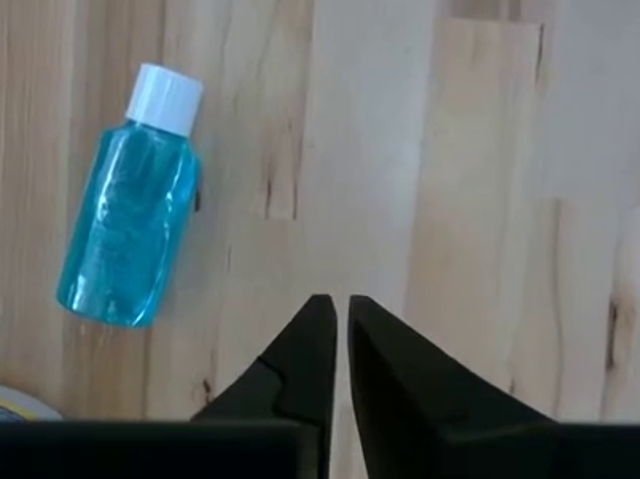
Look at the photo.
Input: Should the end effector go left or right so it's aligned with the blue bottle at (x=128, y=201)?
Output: Left!
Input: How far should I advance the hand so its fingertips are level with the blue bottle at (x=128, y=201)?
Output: Approx. 72 millimeters.
